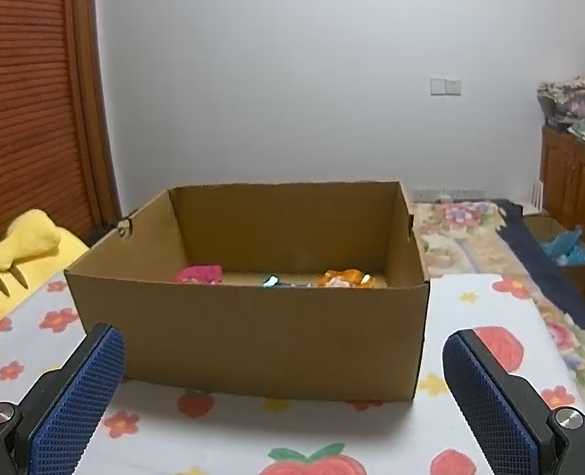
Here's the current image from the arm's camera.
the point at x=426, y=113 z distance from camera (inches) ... 80.0
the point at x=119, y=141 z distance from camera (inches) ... 92.2
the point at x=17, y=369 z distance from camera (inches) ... 14.7
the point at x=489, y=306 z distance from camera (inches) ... 17.1
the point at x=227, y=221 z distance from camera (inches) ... 21.1
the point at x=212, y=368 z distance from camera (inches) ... 13.4
